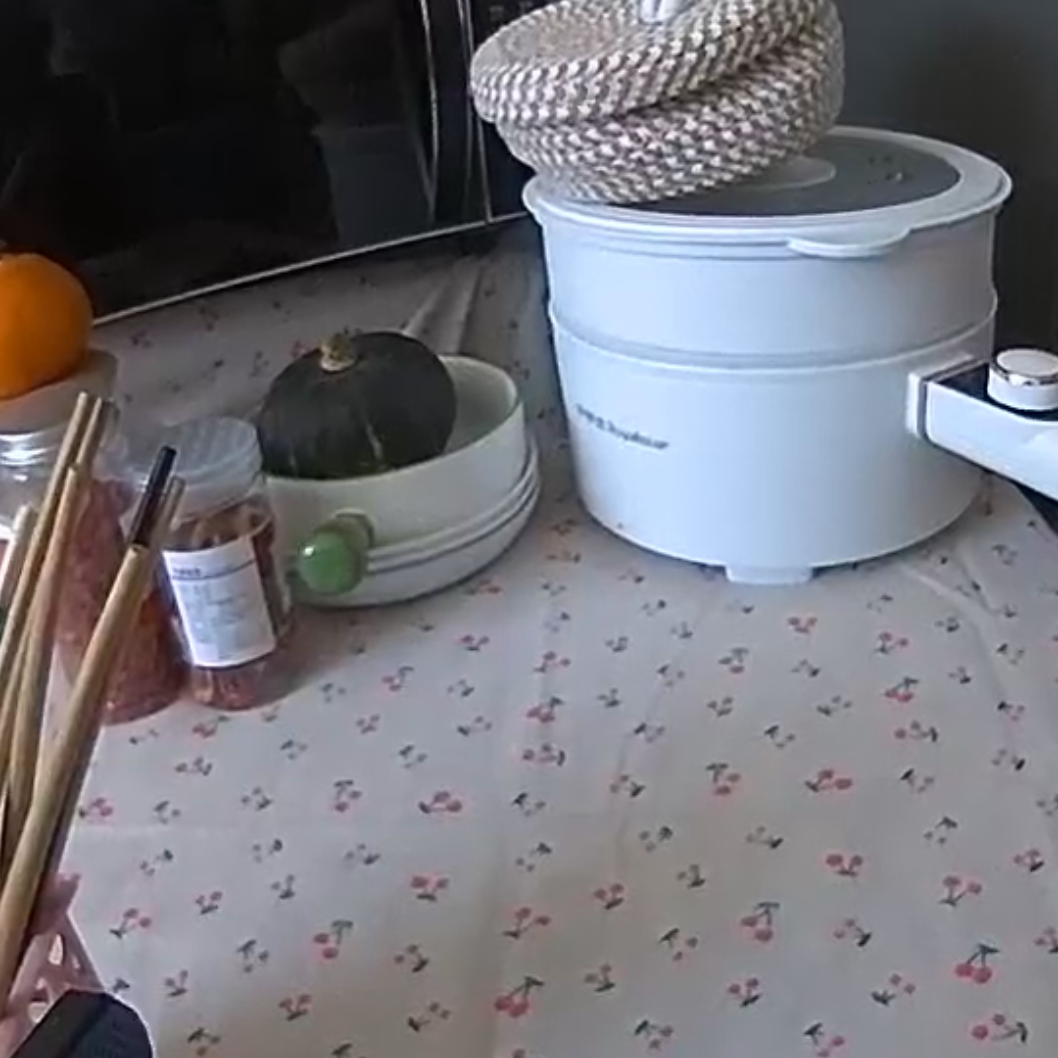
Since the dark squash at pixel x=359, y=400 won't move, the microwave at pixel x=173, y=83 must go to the right in the image to meet it.
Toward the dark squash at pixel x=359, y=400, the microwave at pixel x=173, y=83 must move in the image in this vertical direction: down.
